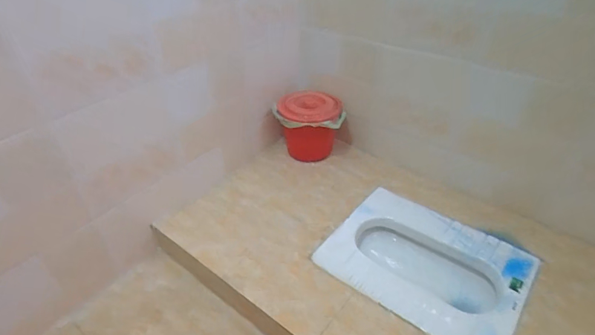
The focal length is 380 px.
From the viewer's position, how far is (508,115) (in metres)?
1.10

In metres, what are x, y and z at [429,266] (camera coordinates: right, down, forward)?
(0.361, 0.271, 1.040)

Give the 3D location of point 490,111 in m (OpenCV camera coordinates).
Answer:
(0.571, -0.166, 1.124)

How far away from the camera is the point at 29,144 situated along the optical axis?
806 millimetres

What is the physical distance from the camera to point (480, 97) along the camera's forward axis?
1.12m

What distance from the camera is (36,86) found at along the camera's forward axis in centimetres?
76.5

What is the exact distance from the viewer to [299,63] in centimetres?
138.5

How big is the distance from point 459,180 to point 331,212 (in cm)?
42.3

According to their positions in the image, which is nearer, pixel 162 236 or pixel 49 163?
pixel 49 163

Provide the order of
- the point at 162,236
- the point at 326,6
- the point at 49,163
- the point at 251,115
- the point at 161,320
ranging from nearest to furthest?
the point at 49,163 → the point at 161,320 → the point at 162,236 → the point at 326,6 → the point at 251,115

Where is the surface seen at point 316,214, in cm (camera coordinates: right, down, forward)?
(5.8, 14.3, 114.4)

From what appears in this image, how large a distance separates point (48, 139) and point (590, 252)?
1.37 m

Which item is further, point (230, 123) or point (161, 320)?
point (230, 123)

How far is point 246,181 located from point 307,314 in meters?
0.50

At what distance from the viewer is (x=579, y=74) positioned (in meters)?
0.96

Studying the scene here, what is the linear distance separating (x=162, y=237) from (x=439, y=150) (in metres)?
0.91

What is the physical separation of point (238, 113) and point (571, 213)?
3.766ft

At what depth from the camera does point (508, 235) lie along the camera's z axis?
113.2 cm

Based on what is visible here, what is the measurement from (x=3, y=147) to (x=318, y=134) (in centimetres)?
90.0

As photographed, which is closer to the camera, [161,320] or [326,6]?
[161,320]

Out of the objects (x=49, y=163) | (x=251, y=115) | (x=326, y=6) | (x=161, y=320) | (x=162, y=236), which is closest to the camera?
(x=49, y=163)

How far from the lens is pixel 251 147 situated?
1.49 meters

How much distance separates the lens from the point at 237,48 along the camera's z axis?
4.446ft
